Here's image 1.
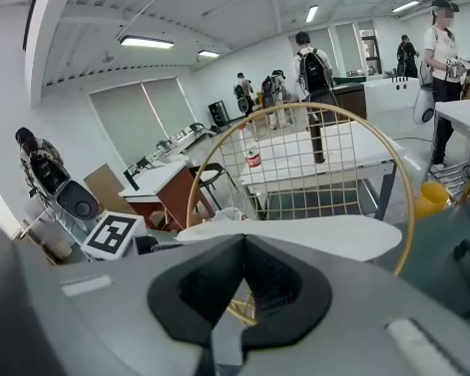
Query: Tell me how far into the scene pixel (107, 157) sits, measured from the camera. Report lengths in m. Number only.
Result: 2.56
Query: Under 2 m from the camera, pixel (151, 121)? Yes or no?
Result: No
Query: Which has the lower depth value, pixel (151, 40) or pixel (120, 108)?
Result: pixel (151, 40)
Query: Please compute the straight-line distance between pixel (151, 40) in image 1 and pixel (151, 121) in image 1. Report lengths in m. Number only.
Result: 2.36
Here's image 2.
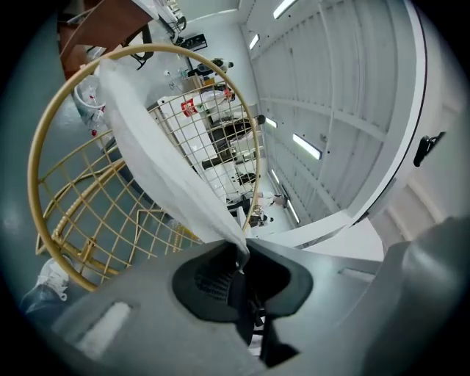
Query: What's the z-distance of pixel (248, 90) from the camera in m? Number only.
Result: 3.87
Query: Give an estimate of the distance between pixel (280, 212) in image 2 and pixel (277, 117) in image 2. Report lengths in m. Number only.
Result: 4.01
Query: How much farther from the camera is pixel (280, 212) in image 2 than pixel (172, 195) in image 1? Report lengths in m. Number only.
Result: 3.67
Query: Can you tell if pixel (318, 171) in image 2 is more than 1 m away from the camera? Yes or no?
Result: Yes
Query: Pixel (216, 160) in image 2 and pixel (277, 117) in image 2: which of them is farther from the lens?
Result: pixel (277, 117) in image 2
